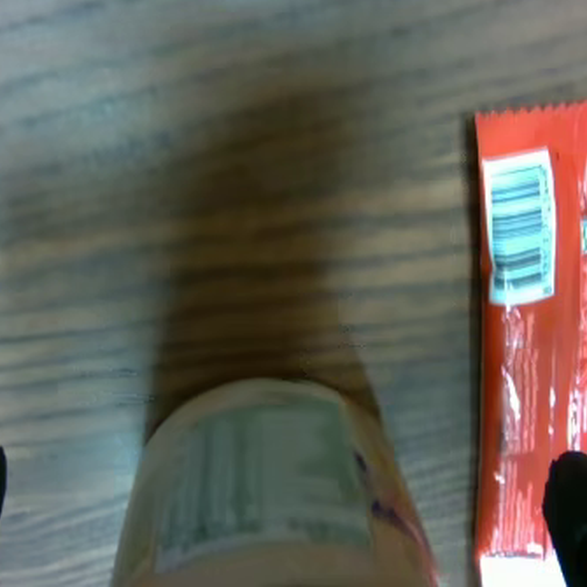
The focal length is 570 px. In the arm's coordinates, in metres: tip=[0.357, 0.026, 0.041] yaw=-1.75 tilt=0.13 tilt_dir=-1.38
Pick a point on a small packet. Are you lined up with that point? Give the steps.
Small packet: pixel (545, 146)
Where the gripper would land: (254, 340)
Error right in the image ≈ 0.061 m
Error up in the image ≈ 0.048 m
Image right, in the arm's axes = (cos(yaw), sin(yaw)) = (cos(-1.75), sin(-1.75)) = (-0.178, -0.984)
Image up, in the arm's axes = (-sin(yaw), cos(yaw)) = (0.984, -0.178)
Move = error right × image right + error up × image up = 0.061 × (-0.178, -0.984) + 0.048 × (0.984, -0.178) = (0.036, -0.069) m
Target = tip + move = (0.357, 0.026) + (0.036, -0.069) = (0.393, -0.043) m
Distance to move = √(0.036² + (-0.069)²) = 0.078 m
Lined up (within 0.02 m)? 0.078 ≥ 0.02, so no
